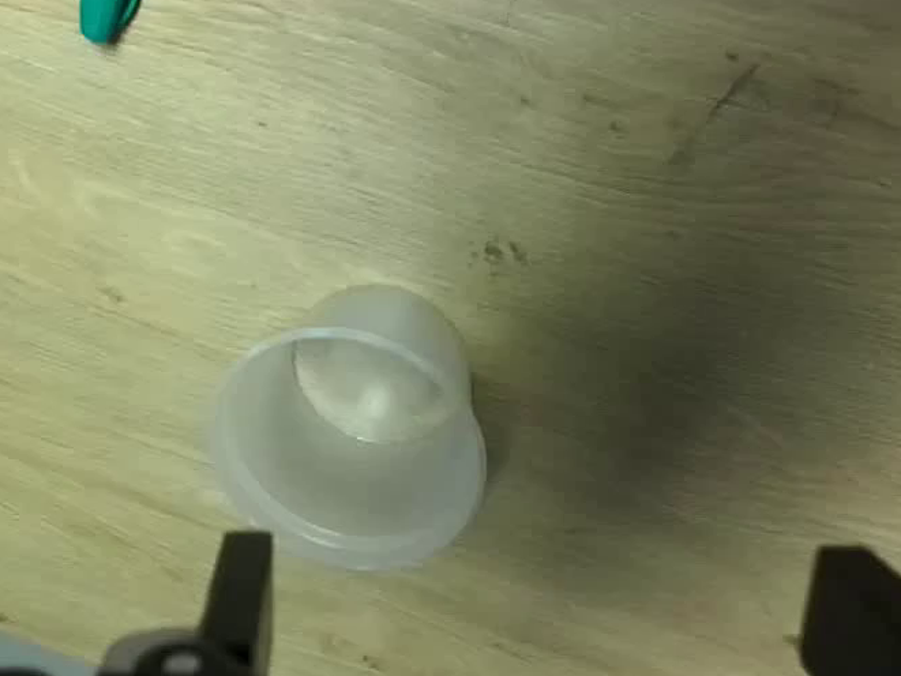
### How much jaw opening does the cup at (x=350, y=468) require? Roughly is fine. Reply in plain English.
I'd put it at 0.12 m.

### Along the viewing direction, how far away is the cup at (x=350, y=468)? Roughly is fine. Reply in plain English.
Looks like 0.47 m.

